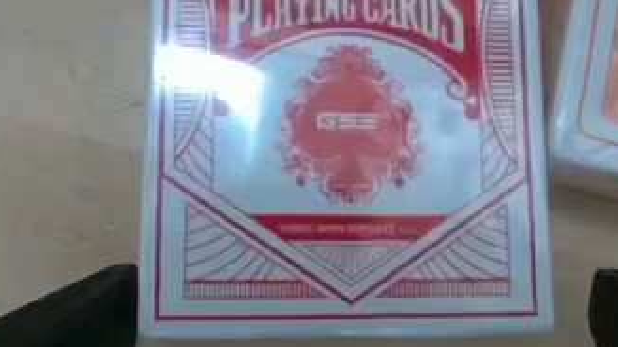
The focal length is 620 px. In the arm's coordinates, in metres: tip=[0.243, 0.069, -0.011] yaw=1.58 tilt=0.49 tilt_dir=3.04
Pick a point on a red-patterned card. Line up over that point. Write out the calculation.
Red-patterned card: at (345, 220)
Where the gripper would land: (374, 292)
Error right in the picture ~ -0.007 m
Error up in the picture ~ 0.012 m
Picture right, in the arm's axes = (cos(yaw), sin(yaw)) = (cos(1.58), sin(1.58)) = (-0.009, 1.000)
Picture up, in the arm's axes = (-sin(yaw), cos(yaw)) = (-1.000, -0.009)
Move = error right * picture right + error up * picture up = -0.007 * (-0.009, 1.000) + 0.012 * (-1.000, -0.009) = (-0.012, -0.007) m
Target = tip + move = (0.243, 0.069) + (-0.012, -0.007) = (0.231, 0.062) m
Length of the move = sqrt((-0.012)**2 + (-0.007)**2) = 0.014 m
Already lined up (within 0.02 m)? 0.014 < 0.02, so yes
